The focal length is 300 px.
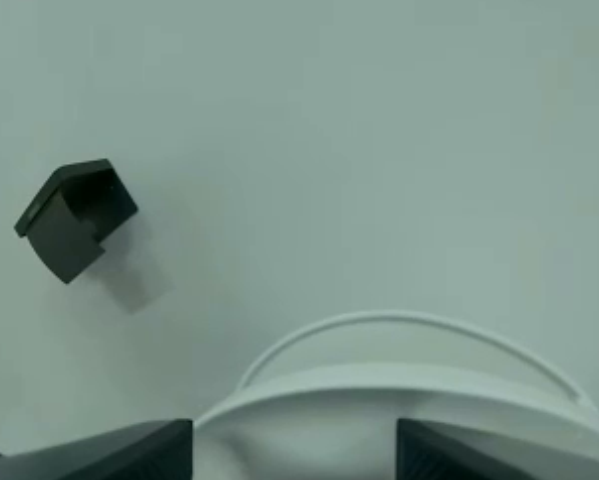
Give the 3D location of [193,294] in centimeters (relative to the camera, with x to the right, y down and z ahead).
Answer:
(-17.7, 8.9, 47.3)

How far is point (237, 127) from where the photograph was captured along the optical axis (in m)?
0.390

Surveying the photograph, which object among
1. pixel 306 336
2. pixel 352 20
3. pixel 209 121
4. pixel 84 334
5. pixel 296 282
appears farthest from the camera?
pixel 84 334

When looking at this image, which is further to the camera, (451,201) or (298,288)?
(298,288)

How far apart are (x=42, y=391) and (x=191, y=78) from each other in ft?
3.121

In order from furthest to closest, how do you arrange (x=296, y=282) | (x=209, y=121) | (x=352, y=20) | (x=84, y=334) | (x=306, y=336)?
(x=84, y=334) → (x=296, y=282) → (x=209, y=121) → (x=352, y=20) → (x=306, y=336)

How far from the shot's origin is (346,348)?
17.0 cm

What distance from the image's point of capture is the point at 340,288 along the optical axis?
1.417 ft

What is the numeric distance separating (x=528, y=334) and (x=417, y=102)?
0.394 metres

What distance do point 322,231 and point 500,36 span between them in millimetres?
348

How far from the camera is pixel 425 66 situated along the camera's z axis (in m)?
0.336

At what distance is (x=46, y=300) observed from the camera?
537mm

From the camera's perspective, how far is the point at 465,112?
1.124ft

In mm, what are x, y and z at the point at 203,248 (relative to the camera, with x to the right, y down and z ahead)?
(-148, 12, 447)

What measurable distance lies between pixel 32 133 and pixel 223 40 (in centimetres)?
40.1

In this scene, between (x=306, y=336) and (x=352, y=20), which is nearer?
(x=306, y=336)

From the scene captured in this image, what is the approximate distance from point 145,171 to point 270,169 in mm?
198

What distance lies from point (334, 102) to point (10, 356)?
3.495ft

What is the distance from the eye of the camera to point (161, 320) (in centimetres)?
50.0

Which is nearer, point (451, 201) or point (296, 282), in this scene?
point (451, 201)

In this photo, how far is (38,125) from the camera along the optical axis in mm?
426

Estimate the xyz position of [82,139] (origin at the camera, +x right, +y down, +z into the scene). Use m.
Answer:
(-0.356, -0.177, 0.424)

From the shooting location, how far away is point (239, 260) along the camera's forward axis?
444mm
